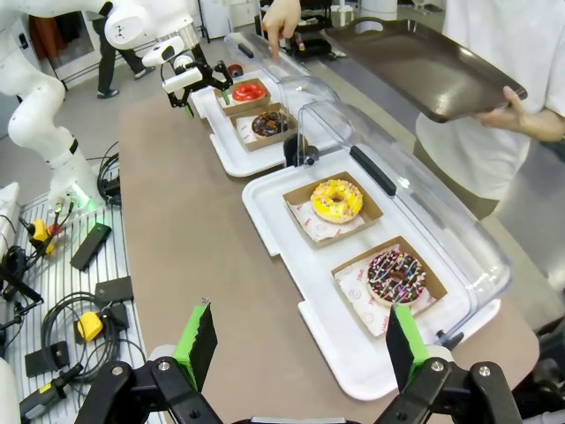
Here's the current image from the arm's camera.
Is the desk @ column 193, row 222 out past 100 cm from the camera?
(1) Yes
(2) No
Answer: (2) No
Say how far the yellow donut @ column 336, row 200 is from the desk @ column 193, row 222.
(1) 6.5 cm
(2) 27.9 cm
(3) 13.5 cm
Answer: (2) 27.9 cm
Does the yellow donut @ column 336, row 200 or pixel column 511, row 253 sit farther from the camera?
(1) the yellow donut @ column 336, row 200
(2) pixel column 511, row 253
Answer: (2) pixel column 511, row 253
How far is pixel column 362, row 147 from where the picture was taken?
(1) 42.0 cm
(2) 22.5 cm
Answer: (1) 42.0 cm
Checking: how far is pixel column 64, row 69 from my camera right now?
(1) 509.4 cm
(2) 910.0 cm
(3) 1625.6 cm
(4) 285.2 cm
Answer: (4) 285.2 cm
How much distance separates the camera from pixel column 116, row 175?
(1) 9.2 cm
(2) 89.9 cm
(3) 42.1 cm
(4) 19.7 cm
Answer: (2) 89.9 cm
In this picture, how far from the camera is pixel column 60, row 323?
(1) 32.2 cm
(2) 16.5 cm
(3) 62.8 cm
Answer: (3) 62.8 cm
